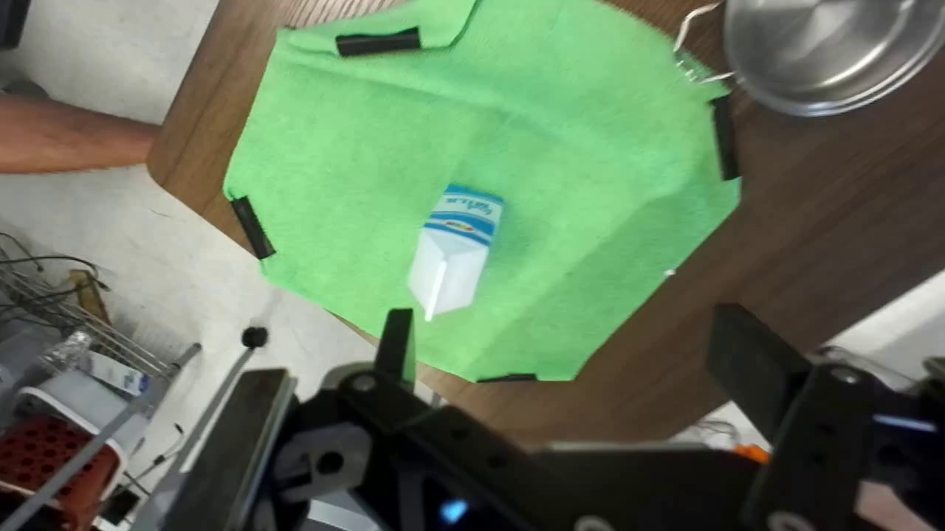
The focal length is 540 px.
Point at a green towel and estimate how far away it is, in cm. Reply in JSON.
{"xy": [543, 111], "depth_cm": 30.8}
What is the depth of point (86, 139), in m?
0.866
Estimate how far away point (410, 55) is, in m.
0.316
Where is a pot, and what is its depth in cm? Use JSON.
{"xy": [822, 54], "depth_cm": 28.5}
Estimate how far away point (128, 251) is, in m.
1.263
